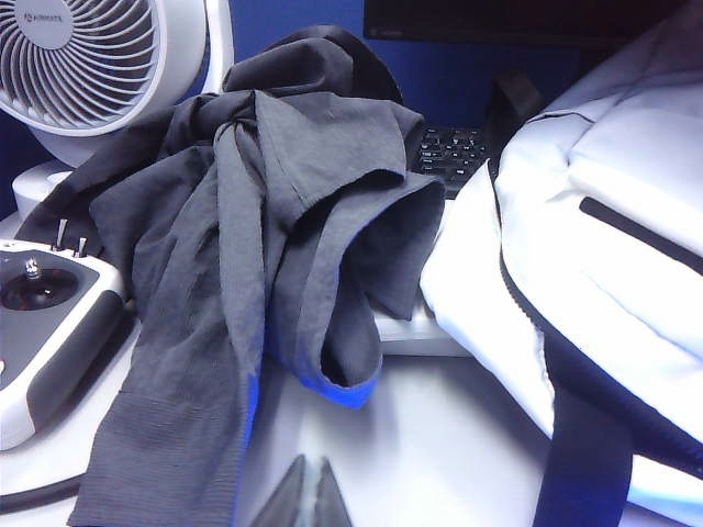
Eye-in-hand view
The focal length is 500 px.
what is distance of the keyboard located at [450, 148] to the camera
In inches, please. Digits only.
=> 21.5
If I'm looking through this camera, how far away is the fan located at [89, 56] (inches)? Digits only.
=> 16.0
I'm trying to tell which is farther from the camera, the spot at pixel [162, 59] or the clothes located at [265, 253].
=> spot at pixel [162, 59]
depth of the spot at pixel [308, 20]
In inches, please. Digits only.
=> 24.2
Please report the distance between the lens and the spot at pixel [216, 472]. In inches, please. Digits only.
=> 7.9
Depth to the spot at pixel [354, 29], please. In inches, please. Digits only.
=> 24.3
